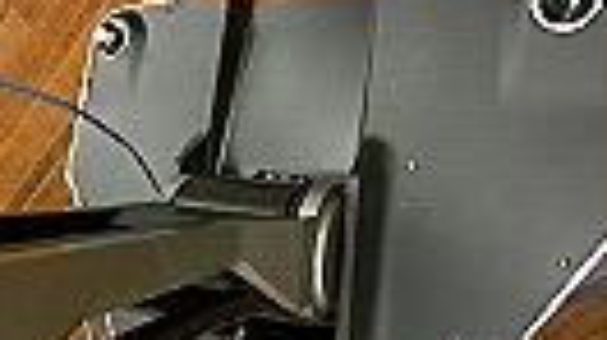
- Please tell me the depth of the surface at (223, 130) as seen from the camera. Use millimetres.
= 521
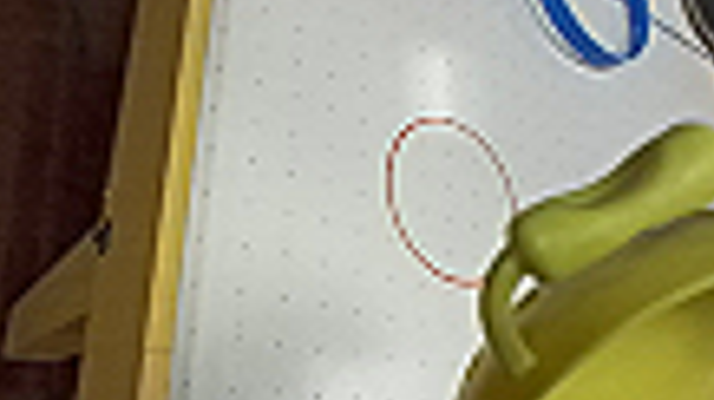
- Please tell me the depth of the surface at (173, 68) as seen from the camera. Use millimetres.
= 325
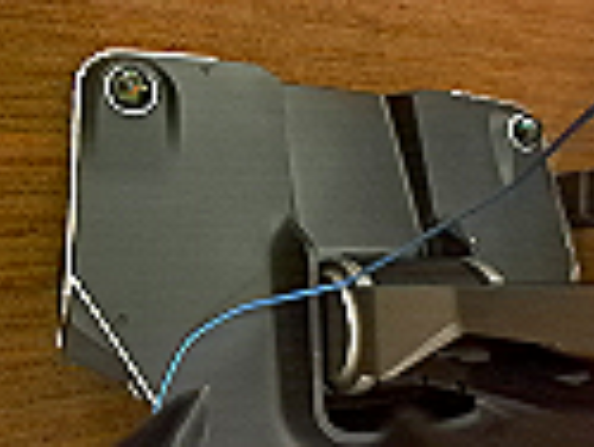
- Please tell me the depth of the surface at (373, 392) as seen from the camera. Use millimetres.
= 451
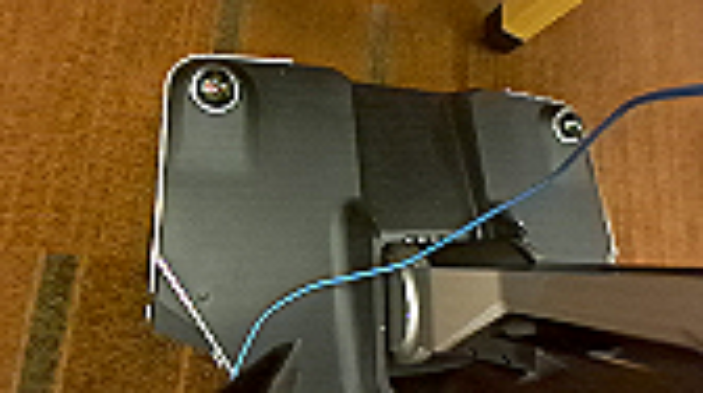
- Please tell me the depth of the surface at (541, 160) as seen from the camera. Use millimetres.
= 579
